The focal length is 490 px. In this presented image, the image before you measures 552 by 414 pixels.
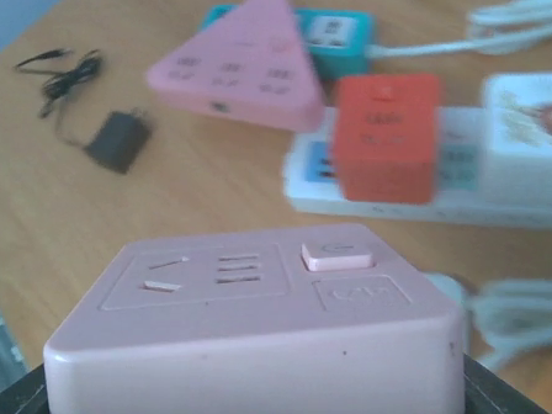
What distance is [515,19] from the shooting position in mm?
360

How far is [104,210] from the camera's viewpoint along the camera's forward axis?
0.420m

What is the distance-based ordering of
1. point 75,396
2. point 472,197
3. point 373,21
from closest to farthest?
1. point 75,396
2. point 472,197
3. point 373,21

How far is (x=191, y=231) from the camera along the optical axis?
1.269 ft

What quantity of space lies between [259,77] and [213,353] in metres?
0.315

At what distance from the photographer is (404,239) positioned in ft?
1.106

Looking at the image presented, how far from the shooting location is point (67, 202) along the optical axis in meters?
0.436

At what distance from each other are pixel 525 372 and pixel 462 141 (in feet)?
0.484

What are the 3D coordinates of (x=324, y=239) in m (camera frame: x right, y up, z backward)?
(0.010, -0.007, -0.103)

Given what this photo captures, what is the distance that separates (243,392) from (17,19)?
68.8 centimetres

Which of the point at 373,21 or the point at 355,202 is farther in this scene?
the point at 373,21

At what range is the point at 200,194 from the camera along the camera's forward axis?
15.77 inches

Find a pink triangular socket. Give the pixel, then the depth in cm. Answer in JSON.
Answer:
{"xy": [238, 67], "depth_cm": 36.8}

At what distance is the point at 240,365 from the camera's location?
6.6 centimetres

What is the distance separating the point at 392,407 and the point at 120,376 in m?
0.038

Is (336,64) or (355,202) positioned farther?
(336,64)

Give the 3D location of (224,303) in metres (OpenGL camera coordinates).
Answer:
(-0.008, -0.015, -0.077)

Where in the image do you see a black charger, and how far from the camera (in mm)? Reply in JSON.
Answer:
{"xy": [115, 141], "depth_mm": 419}

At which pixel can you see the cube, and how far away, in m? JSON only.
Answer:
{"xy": [255, 362], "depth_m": 0.066}

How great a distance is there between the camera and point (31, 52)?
553 millimetres
